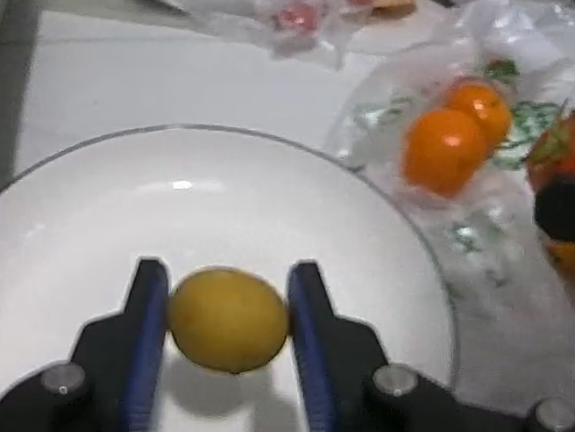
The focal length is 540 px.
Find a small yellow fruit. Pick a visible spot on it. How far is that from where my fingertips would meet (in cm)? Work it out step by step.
Where the fingertips would meet: at (223, 284), depth ~ 13.1 cm
Small yellow fruit: at (229, 323), depth ~ 10.5 cm
Ahead = object depth - fingertip depth = 10.5 - 13.1 = -2.6 cm
Right of the fingertips ~ 0.1 cm
Down from the fingertips ~ 0.2 cm
Distance = sqrt(ahead**2 + right**2 + down**2) = sqrt((-2.6)**2 + 0.1**2 + 0.2**2) = 2.6 cm
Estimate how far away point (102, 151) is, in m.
0.225
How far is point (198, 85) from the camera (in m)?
0.329
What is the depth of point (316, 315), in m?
0.098
